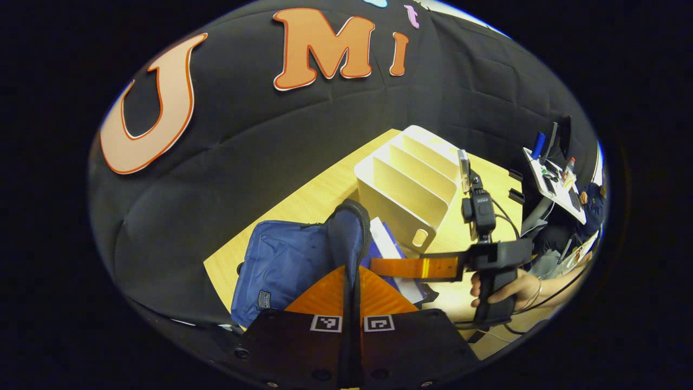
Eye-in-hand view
Measured from the camera, the wooden table at (303,203) is 21 in away.
The camera sees the cream bookshelf at (411,184) at a depth of 15 in.
Between the spot at (354,111) and the blue schoolbag at (287,259), the nearer to the camera turns out to be the blue schoolbag at (287,259).
Measured in 3D, the distance from the cream bookshelf at (411,184) to the blue schoolbag at (287,259) is 13 in.
In camera coordinates, the spot at (251,177) has a depth of 16 in.
The distance from the camera to the spot at (298,197) comes out to 22 in.
The estimated distance from the spot at (231,106) to the spot at (298,197) is 15 in.
